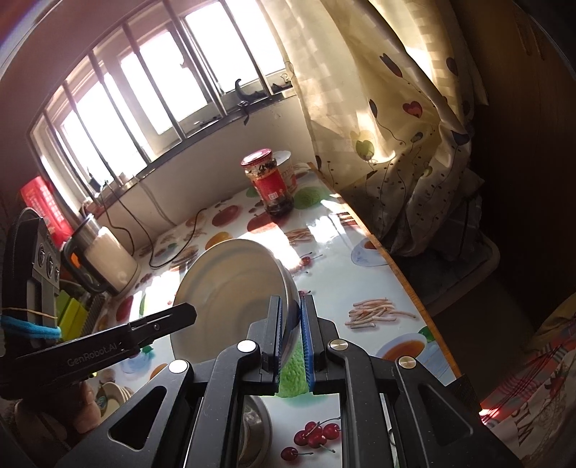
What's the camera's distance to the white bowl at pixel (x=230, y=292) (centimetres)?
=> 17.5 cm or so.
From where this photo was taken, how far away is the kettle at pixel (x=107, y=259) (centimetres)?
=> It's roughly 45.6 cm from the lens.
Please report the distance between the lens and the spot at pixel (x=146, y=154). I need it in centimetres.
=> Around 54.0 cm.
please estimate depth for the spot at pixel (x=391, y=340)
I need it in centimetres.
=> Its depth is about 20.6 cm.
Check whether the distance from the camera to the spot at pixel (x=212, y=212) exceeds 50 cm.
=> yes
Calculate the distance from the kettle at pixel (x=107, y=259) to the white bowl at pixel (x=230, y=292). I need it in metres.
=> Approximately 0.524 m.
